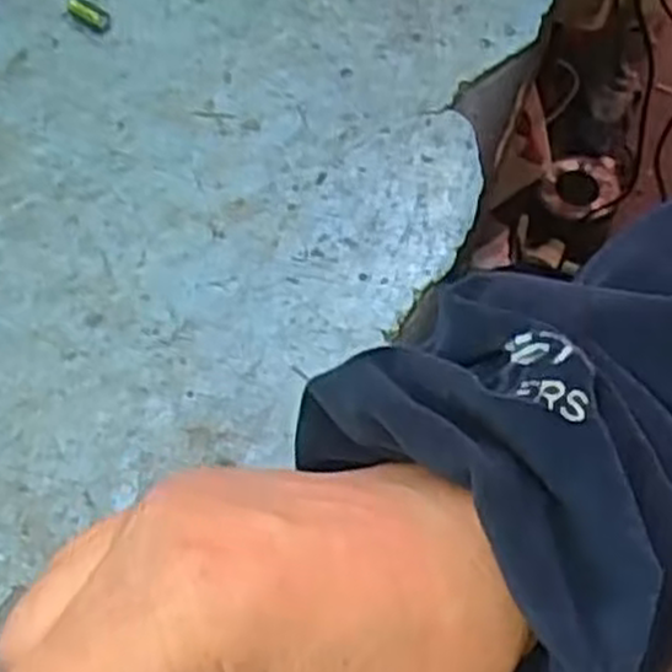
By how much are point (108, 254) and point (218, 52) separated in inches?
4.00

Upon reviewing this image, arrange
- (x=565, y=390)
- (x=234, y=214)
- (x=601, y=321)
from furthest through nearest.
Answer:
(x=234, y=214)
(x=601, y=321)
(x=565, y=390)

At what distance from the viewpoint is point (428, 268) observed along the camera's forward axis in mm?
338

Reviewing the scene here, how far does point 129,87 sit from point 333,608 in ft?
0.849

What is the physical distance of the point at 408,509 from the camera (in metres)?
0.227

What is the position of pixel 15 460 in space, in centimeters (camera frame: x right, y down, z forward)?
(-9.9, 3.9, 31.5)

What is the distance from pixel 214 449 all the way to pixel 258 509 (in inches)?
4.14

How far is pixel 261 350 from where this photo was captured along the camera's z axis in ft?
1.079

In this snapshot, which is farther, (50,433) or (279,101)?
(279,101)

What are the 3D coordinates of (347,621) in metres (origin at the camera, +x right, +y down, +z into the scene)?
(0.002, 0.058, 0.197)

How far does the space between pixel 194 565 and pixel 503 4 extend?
29.6cm

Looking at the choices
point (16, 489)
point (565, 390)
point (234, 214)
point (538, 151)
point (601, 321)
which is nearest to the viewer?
point (565, 390)

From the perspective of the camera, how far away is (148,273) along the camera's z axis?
1.140ft

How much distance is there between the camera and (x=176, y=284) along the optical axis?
34.5cm

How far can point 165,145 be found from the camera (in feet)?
1.238

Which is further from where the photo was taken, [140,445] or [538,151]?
[538,151]

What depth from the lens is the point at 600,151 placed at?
1.404 m

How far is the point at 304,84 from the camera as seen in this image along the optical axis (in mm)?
389

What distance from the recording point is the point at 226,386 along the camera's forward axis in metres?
0.323

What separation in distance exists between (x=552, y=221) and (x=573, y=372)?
41.55 inches

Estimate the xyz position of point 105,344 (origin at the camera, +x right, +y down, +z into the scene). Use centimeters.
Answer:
(-7.6, 0.3, 33.5)

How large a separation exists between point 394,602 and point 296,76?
246 mm

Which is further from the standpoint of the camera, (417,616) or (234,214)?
(234,214)
